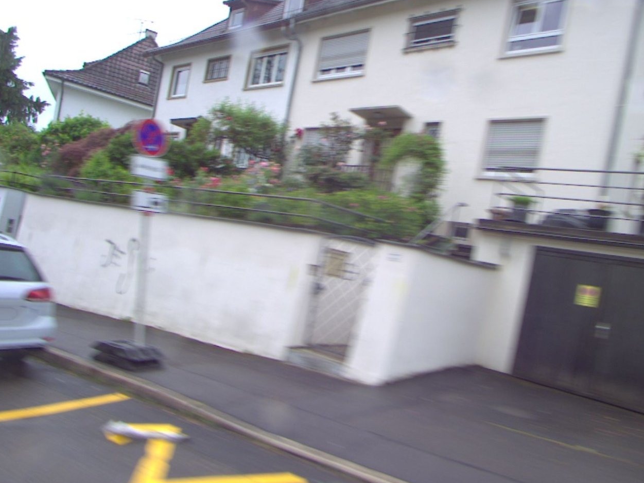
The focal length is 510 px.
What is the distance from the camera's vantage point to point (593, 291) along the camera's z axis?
7.48 m

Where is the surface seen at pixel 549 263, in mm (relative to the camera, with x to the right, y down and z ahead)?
(3647, 335, 7936)

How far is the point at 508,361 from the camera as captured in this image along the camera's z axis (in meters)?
8.15

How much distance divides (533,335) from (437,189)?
172 inches

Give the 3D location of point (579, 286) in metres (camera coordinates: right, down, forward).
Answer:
(3.97, 0.66, 7.57)

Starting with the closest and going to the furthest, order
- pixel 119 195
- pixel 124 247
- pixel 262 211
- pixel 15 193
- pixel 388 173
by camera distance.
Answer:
1. pixel 262 211
2. pixel 124 247
3. pixel 119 195
4. pixel 388 173
5. pixel 15 193

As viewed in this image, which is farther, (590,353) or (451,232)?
(451,232)

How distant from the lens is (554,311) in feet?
25.6

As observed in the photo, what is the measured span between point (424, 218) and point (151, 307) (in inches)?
233

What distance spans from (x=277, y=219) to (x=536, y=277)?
174 inches

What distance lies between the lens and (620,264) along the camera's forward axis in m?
7.29

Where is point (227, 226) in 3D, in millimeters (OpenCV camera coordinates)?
(-1579, -232, 8684)

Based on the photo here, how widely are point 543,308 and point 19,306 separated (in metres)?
7.11

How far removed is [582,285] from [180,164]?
1042 cm

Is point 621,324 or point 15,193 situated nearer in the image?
point 621,324

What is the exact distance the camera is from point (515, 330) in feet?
26.8

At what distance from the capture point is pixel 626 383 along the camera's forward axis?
6954mm

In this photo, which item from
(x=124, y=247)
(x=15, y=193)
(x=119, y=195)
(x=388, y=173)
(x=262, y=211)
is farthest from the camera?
(x=15, y=193)

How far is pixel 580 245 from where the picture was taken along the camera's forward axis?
25.1ft

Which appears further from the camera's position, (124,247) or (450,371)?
(124,247)

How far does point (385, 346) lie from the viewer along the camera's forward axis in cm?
656

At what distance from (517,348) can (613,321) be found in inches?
59.2

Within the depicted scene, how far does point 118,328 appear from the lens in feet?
28.4
